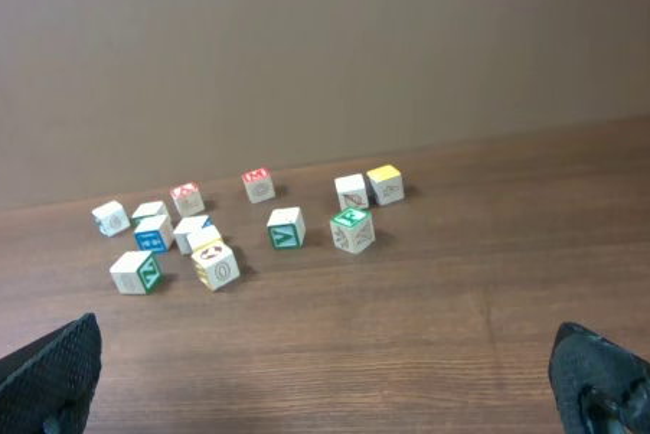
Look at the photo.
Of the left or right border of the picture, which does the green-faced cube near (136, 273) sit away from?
right
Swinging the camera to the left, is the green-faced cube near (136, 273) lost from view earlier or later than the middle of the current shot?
later
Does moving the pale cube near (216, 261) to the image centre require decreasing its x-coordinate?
no
